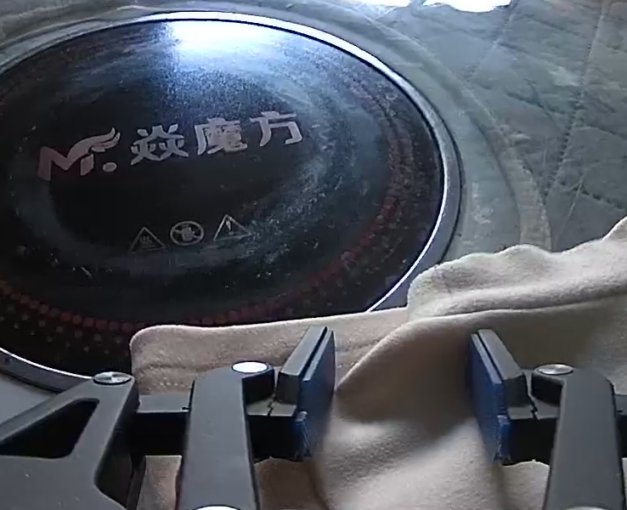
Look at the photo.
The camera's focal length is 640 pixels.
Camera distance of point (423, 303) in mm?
Roughly 181 mm
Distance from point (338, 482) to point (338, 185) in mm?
Roughly 137 mm
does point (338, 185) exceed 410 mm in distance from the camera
Nope
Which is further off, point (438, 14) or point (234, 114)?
Point (438, 14)
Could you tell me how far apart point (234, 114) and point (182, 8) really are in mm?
Roughly 111 mm
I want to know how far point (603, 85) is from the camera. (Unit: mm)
Roughly 312 mm
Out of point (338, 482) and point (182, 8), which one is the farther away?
Point (182, 8)
